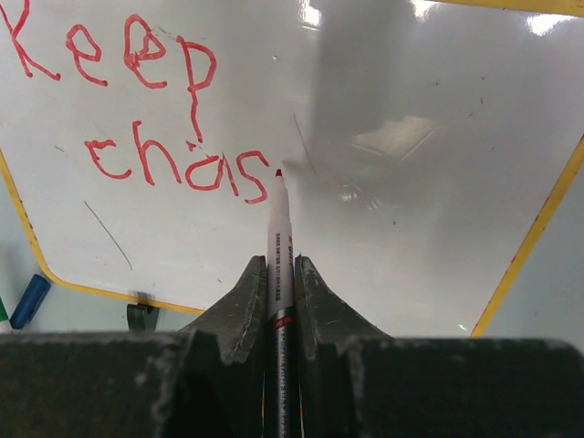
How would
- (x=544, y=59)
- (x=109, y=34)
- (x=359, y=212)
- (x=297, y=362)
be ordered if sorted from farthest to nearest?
(x=359, y=212)
(x=109, y=34)
(x=544, y=59)
(x=297, y=362)

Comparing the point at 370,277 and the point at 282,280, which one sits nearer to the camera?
the point at 282,280

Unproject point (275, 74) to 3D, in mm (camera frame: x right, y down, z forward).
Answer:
(-7, -63, 170)

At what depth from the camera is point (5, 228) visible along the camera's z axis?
31.6cm

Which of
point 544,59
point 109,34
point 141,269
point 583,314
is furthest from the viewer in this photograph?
point 583,314

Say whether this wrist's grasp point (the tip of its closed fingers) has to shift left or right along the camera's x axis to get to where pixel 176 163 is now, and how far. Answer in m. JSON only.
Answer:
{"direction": "left", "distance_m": 0.057}

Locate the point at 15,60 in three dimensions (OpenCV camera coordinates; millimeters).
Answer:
(-133, -76, 184)

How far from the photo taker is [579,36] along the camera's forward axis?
5.67 inches

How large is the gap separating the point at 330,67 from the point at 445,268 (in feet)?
0.41

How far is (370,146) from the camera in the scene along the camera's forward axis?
7.15 inches

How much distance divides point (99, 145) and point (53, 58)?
0.148 ft

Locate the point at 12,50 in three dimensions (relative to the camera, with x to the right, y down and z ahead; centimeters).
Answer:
(-13.2, -8.0, 18.1)

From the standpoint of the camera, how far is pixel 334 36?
0.16 m

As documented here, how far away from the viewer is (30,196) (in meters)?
0.23

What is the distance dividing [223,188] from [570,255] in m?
0.26

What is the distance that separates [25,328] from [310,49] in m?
0.29

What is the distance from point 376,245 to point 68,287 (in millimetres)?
223

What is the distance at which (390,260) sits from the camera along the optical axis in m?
0.22

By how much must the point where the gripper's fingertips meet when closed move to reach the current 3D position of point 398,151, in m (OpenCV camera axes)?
(0.052, -0.049, 0.032)

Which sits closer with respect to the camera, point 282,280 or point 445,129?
point 282,280

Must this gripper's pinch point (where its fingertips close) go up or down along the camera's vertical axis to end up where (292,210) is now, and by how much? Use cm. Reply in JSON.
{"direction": "up", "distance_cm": 2.2}

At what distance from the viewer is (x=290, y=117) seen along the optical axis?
0.18 meters

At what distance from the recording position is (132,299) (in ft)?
0.91

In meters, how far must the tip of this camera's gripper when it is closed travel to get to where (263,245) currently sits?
0.08

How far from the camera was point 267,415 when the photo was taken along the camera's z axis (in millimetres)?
87

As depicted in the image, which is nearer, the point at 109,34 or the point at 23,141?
the point at 109,34

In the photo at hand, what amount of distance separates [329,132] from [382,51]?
41mm
